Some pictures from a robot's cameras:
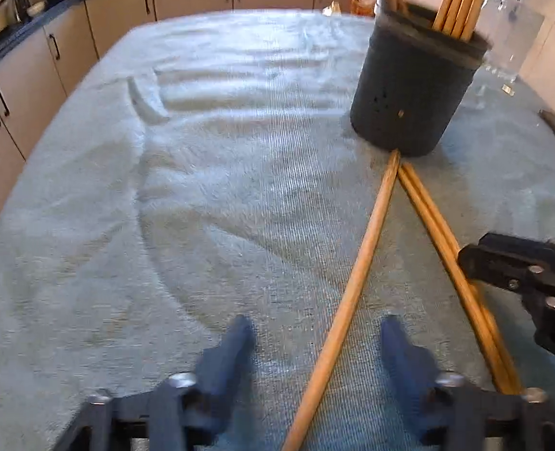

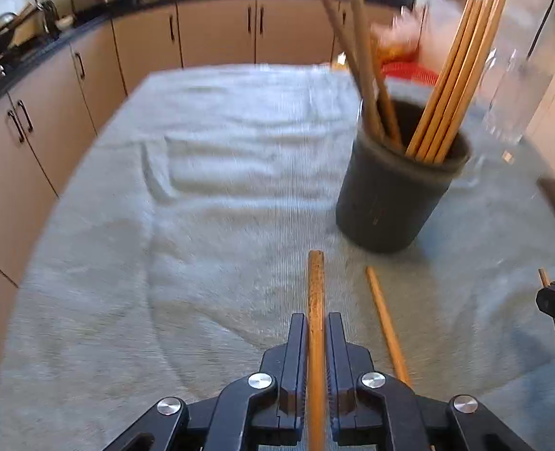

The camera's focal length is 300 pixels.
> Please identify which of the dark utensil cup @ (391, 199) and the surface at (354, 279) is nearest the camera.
dark utensil cup @ (391, 199)
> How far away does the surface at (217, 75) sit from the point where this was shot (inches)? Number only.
17.3
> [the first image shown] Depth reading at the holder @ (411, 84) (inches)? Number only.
6.0
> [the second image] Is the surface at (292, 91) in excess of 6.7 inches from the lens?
yes
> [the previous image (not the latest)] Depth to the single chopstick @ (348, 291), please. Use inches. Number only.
5.4
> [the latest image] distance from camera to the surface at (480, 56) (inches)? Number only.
5.9
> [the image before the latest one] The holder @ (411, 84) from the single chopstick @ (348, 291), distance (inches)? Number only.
5.0
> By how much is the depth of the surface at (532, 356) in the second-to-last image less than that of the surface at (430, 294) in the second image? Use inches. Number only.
3.7
